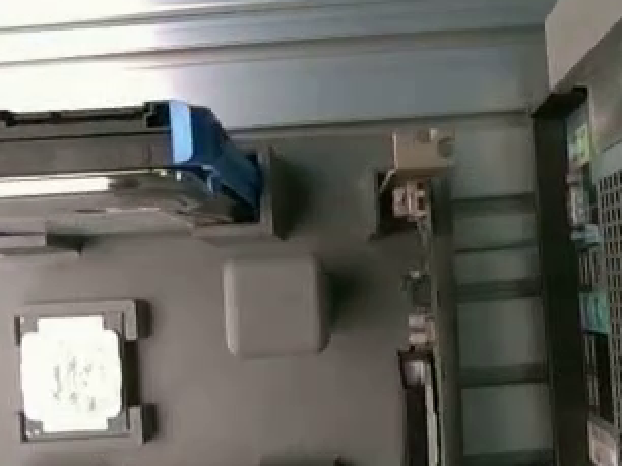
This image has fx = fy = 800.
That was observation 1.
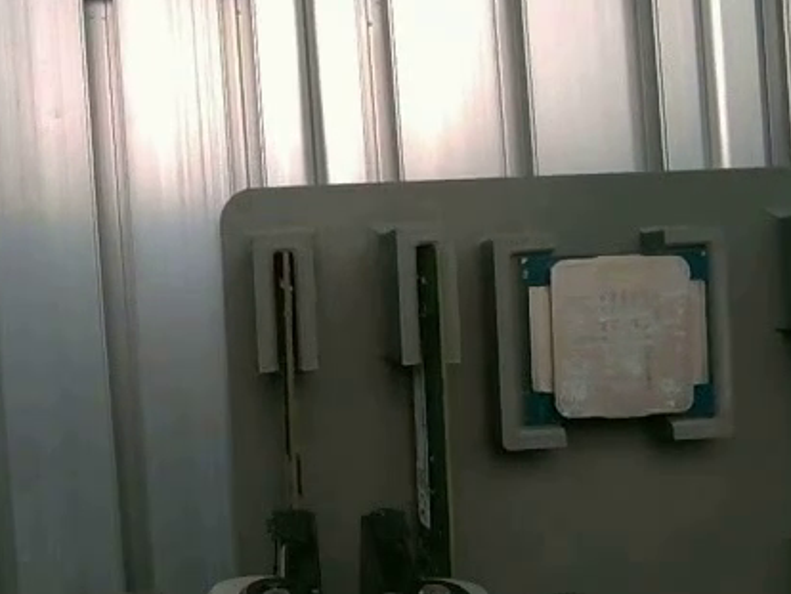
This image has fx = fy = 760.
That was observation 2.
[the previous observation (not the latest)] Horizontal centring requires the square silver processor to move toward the right.
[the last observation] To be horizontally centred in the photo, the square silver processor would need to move left.
